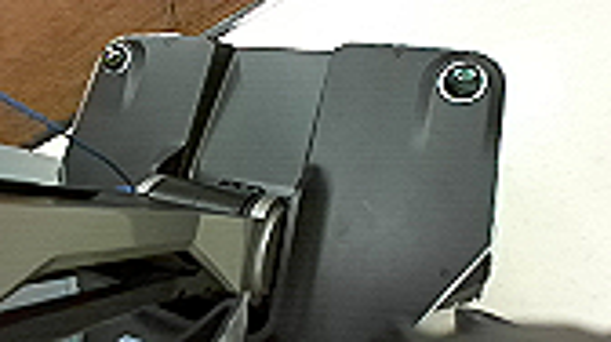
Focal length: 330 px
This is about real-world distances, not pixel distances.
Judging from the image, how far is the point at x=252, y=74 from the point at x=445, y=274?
About 40.1 cm apart.
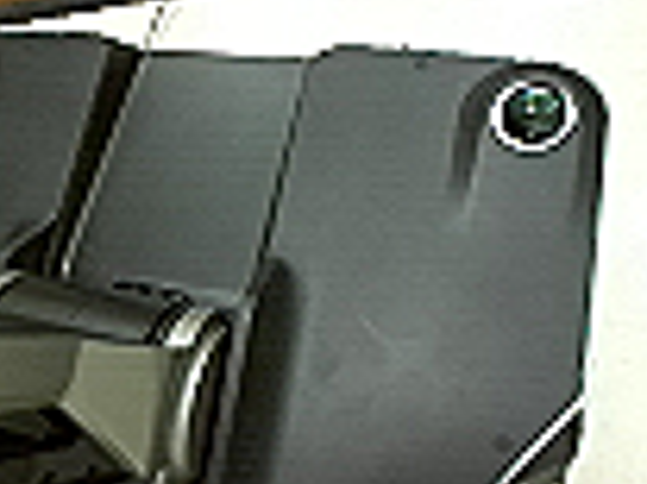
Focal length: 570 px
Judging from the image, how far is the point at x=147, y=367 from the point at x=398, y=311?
About 18.7 cm apart.
